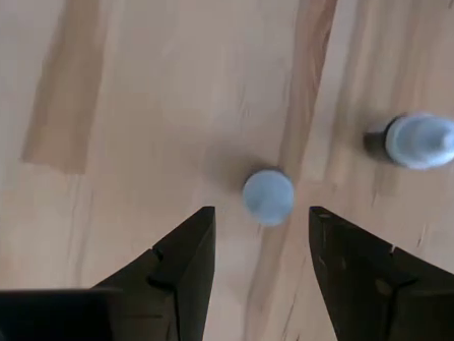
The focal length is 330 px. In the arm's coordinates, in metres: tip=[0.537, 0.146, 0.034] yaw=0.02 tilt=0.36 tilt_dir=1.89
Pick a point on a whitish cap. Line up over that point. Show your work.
Whitish cap: pixel (268, 196)
Spot straight below the gripper: (264, 219)
Gap right in the image ≈ 0.001 m
Gap up in the image ≈ 0.009 m
Image right, in the arm's axes = (cos(yaw), sin(yaw)) = (cos(0.02), sin(0.02)) = (1.000, 0.020)
Image up, in the arm's axes = (-sin(yaw), cos(yaw)) = (-0.020, 1.000)
Move = gap right × image right + gap up × image up = 0.001 × (1.000, 0.020) + 0.009 × (-0.020, 1.000) = (0.001, 0.009) m
Target = tip + move = (0.537, 0.146) + (0.001, 0.009) = (0.538, 0.155) m
Distance to move = √(0.001² + 0.009²) = 0.009 m
Lined up to begin with (within 0.02 m)? 0.009 < 0.02, so yes
